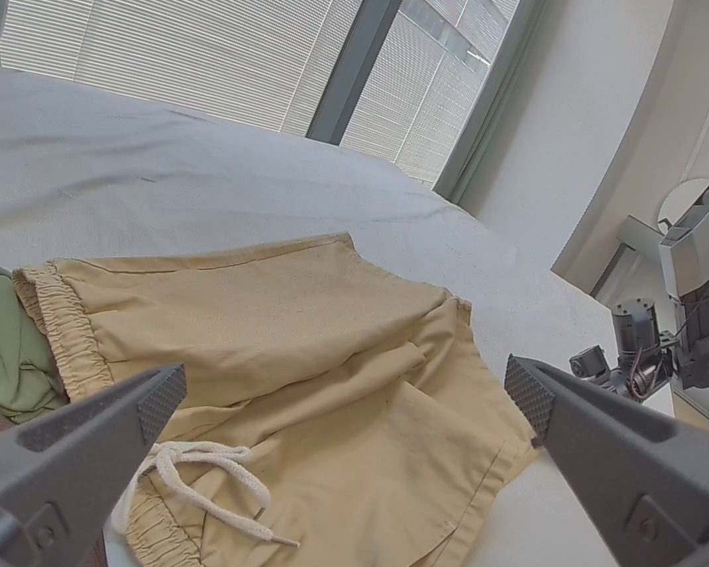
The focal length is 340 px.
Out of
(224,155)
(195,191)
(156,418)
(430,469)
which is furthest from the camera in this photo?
(224,155)

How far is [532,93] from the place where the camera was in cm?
172.5

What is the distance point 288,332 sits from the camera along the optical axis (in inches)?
13.89

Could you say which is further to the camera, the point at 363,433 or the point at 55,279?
the point at 363,433

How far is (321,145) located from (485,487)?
51.27 inches

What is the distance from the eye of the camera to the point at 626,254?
77.45 inches

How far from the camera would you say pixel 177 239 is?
1.282ft

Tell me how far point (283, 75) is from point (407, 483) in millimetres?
1385

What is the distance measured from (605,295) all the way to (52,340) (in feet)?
9.06

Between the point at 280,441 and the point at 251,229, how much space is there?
33.7 centimetres

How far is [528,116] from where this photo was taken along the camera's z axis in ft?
5.83

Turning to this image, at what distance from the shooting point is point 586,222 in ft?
6.17

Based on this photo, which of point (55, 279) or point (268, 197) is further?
point (268, 197)

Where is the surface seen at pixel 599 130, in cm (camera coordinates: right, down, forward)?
(140.6, -77.8, 155.2)

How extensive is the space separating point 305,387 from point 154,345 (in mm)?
124

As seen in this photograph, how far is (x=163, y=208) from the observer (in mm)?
425

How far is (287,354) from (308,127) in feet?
4.64

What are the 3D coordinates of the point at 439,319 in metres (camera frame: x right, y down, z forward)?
(0.106, 0.047, 0.433)

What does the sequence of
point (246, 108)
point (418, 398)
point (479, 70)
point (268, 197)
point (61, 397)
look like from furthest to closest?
point (479, 70) → point (246, 108) → point (268, 197) → point (418, 398) → point (61, 397)

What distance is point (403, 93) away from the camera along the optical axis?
4.993 feet

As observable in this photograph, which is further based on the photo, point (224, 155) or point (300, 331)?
point (224, 155)

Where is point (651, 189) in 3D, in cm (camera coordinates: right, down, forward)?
(206.9, -52.1, 187.6)

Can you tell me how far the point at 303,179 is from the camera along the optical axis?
81.9 centimetres
